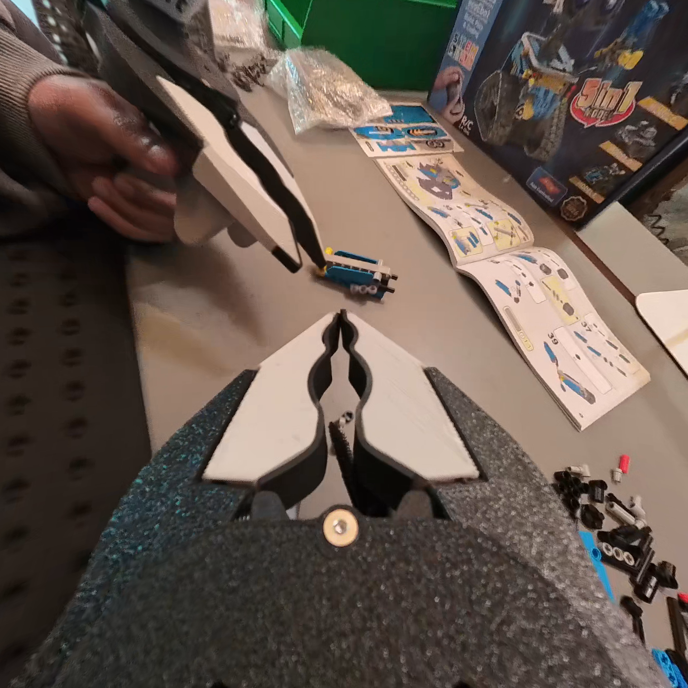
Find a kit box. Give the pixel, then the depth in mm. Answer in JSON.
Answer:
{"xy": [558, 74], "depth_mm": 333}

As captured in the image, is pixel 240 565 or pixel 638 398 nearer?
pixel 240 565

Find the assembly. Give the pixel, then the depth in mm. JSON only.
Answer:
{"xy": [349, 270], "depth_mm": 245}

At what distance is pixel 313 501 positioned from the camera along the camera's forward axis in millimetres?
177

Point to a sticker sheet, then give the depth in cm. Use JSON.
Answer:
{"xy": [401, 134], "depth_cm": 41.5}

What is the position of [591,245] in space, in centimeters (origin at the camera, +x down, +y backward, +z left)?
(-13.0, -38.4, -32.9)

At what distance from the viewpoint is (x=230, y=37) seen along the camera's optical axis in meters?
0.41

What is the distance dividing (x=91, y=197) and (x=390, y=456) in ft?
0.80

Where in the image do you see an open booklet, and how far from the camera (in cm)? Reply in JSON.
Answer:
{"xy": [521, 297], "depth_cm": 28.9}

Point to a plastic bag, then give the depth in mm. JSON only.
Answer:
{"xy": [324, 89], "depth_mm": 343}

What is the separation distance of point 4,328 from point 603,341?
48.1cm

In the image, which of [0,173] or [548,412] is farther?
[548,412]

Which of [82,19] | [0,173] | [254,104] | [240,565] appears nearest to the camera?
[240,565]

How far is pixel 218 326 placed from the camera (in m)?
0.22

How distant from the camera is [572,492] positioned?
20.8 cm

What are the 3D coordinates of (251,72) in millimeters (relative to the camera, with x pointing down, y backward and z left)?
(-364, -387, 125)

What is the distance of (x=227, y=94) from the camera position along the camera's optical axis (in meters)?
0.17

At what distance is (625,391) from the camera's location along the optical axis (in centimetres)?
27.3

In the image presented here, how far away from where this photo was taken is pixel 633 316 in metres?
0.33

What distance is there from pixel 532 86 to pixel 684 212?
2.94m

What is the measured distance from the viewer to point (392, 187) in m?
0.35

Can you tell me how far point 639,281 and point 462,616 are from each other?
1.651 ft
